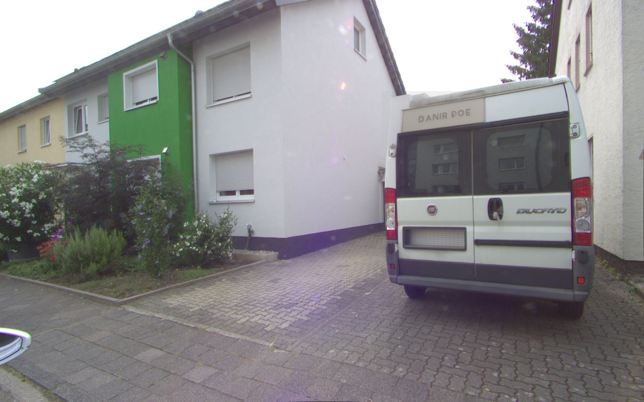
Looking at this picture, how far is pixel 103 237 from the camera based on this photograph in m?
6.55

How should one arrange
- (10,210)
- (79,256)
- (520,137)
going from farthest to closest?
(10,210), (79,256), (520,137)

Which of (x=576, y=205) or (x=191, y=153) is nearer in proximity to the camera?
(x=576, y=205)

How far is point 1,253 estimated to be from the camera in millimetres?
8743

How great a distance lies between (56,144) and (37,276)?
1016 cm

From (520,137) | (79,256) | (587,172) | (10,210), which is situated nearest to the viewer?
(587,172)

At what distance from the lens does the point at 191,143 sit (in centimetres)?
945

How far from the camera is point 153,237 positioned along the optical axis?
613 centimetres

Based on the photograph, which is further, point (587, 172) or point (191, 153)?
point (191, 153)

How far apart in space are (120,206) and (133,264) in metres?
1.97

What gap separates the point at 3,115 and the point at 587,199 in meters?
22.4

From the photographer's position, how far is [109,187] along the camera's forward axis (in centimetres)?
805

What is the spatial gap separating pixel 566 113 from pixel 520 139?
1.39 feet

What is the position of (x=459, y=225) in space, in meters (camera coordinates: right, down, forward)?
(1.50, 0.20, 3.60)

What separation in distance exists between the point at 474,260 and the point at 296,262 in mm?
4718

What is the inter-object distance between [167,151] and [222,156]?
5.27 ft

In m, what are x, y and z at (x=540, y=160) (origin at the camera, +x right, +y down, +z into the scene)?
(2.08, -0.42, 3.13)

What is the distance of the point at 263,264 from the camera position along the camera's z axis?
7.53 meters

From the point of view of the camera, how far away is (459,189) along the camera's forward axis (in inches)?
139

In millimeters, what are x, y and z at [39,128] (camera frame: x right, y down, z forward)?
(-12964, -3473, 15072)

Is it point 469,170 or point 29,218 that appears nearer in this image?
point 469,170

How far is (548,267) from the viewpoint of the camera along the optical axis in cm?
317

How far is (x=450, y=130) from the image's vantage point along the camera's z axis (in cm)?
366
